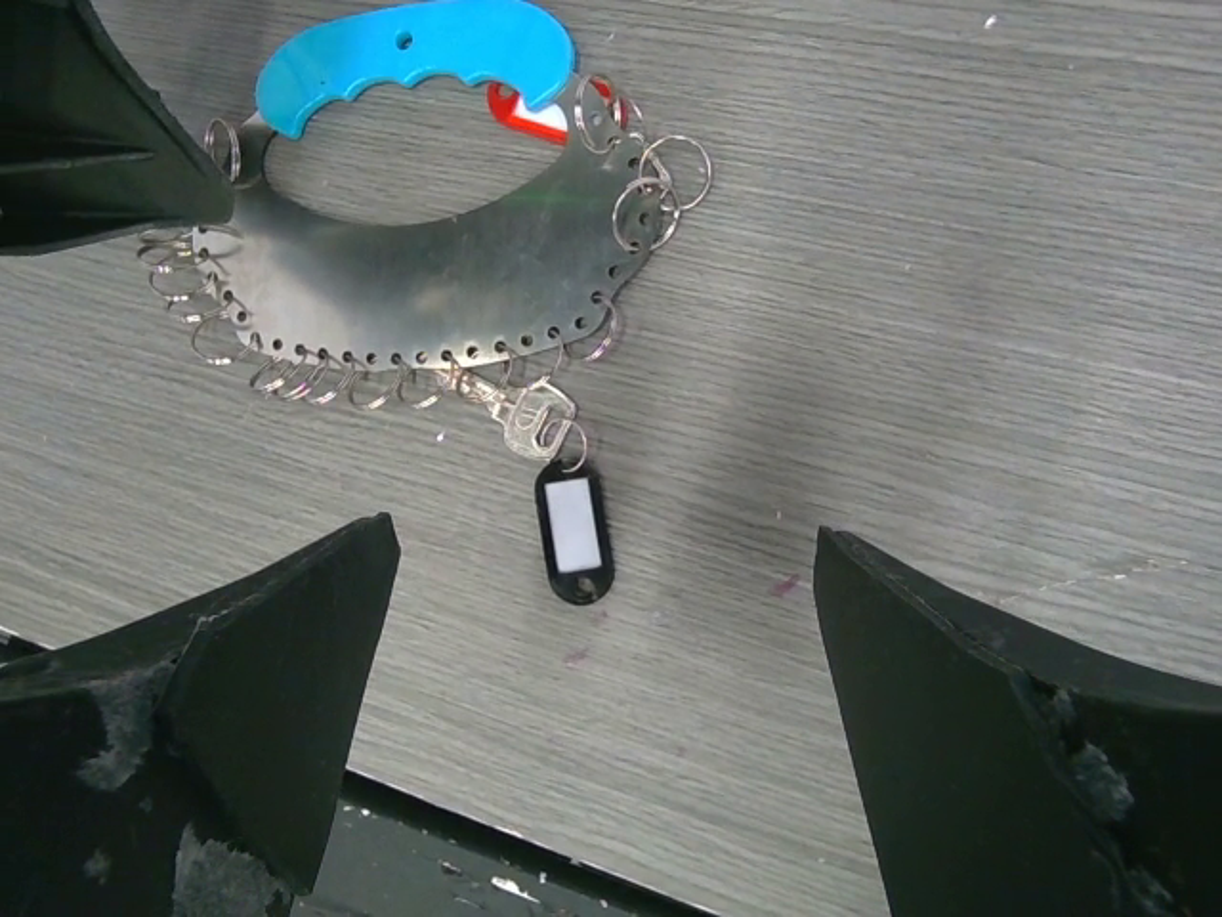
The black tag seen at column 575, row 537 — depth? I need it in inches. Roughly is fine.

about 10 inches

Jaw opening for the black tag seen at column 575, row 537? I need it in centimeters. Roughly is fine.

about 2 centimeters

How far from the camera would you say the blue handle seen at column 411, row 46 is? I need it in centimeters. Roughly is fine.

about 25 centimeters

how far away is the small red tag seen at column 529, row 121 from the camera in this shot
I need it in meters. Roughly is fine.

about 0.24 meters

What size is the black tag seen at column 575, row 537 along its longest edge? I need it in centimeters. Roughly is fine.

about 5 centimeters

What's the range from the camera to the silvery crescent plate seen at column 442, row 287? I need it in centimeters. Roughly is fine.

about 25 centimeters

